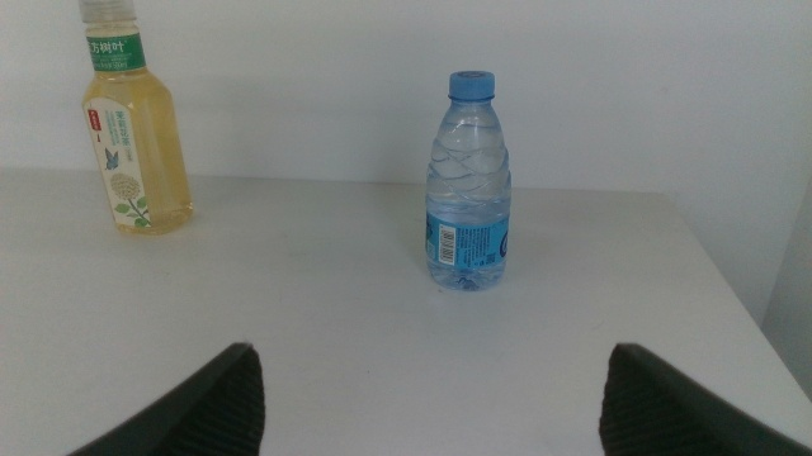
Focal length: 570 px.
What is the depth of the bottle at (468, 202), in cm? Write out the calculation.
Real size ≈ 16.3 cm
Opposite edges: (468, 71), (468, 289)
Apparent size = 289 − 71 = 218 px
Distance from the camera = focal length × real size / apparent size = 570 × 16.3 / 218 = 42.6 cm
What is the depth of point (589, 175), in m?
0.63
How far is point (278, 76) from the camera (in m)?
0.62
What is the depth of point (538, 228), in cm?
55.0
